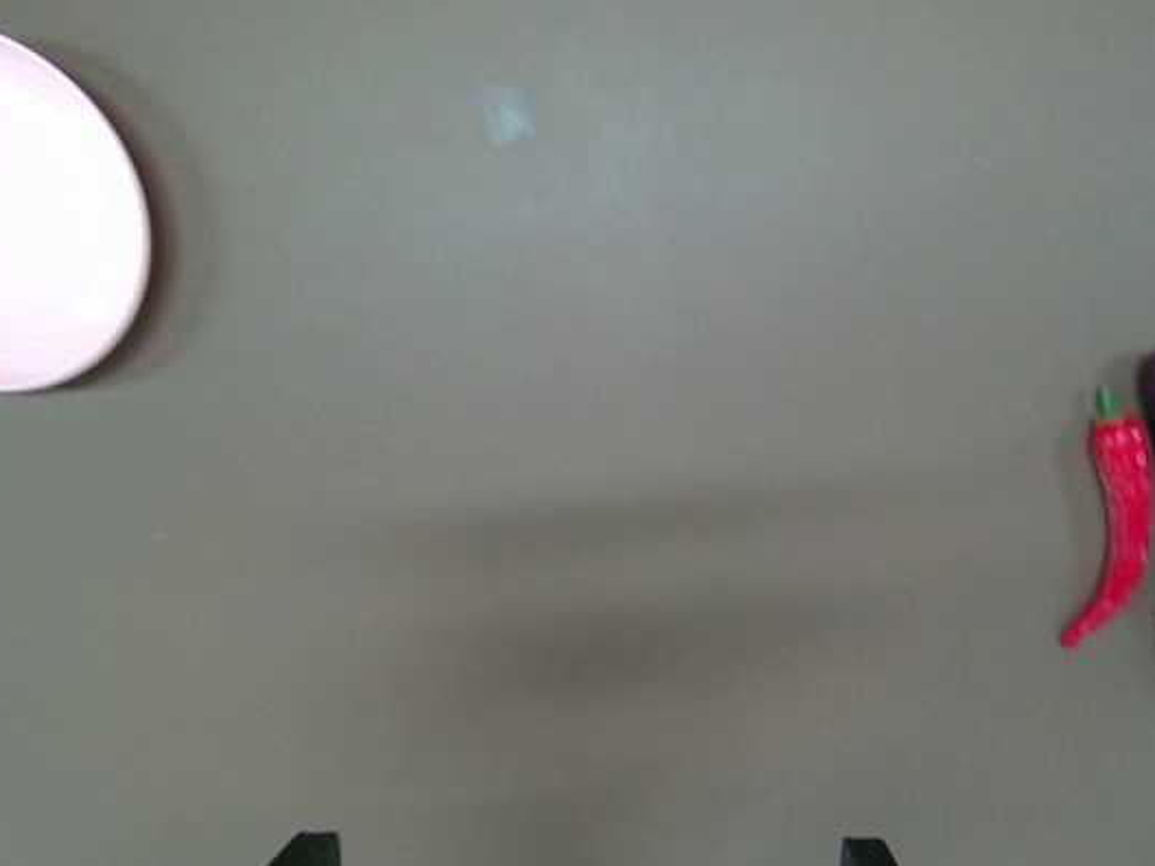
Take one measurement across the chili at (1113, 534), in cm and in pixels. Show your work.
Physical size: about 14.5 cm
Opposite edges: (1101, 628), (1130, 413)
Size in the image = sqrt((1130 - 1101)^2 + (628 - 413)^2) = 217 px
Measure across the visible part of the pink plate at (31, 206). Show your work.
Physical size: about 18.0 cm
Opposite edges: (47, 62), (47, 388)
Size in the image = 388 - 62 = 326 px
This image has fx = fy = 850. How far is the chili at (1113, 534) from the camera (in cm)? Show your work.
Depth = focal length * physical size / size in the image = 850 * 14.5 / 217 = 56.8 cm
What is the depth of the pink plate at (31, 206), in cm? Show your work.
Depth = focal length * physical size / size in the image = 850 * 18.0 / 326 = 46.9 cm
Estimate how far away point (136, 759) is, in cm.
60.0
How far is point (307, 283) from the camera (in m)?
0.516
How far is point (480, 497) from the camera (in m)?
0.552
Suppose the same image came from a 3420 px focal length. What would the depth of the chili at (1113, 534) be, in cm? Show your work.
Depth = focal length * physical size / size in the image = 3420 * 14.5 / 217 = 228.5 cm
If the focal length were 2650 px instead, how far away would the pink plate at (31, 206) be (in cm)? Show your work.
Depth = focal length * physical size / size in the image = 2650 * 18.0 / 326 = 146.3 cm
